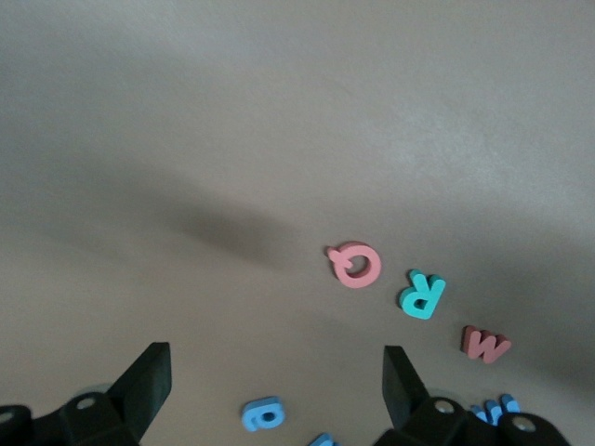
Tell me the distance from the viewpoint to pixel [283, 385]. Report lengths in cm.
28.8
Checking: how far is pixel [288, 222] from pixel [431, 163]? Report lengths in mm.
104
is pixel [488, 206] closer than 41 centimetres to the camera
yes
